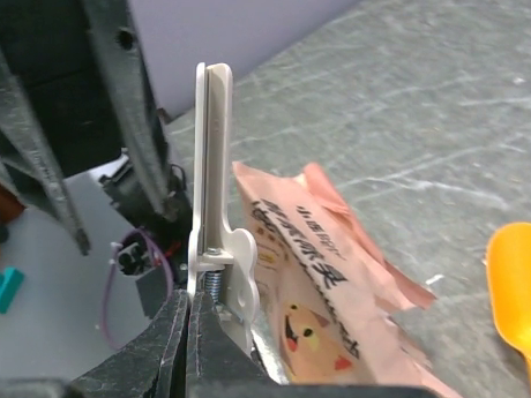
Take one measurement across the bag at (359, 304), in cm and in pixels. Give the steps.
True span ≈ 13.4 cm
Edge pixels: (276, 342), (412, 281)
Apparent span = √((412 − 276)² + (342 − 281)²) = 149 px
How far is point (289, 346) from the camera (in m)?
0.411
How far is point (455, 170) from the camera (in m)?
0.528
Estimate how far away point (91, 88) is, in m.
0.228
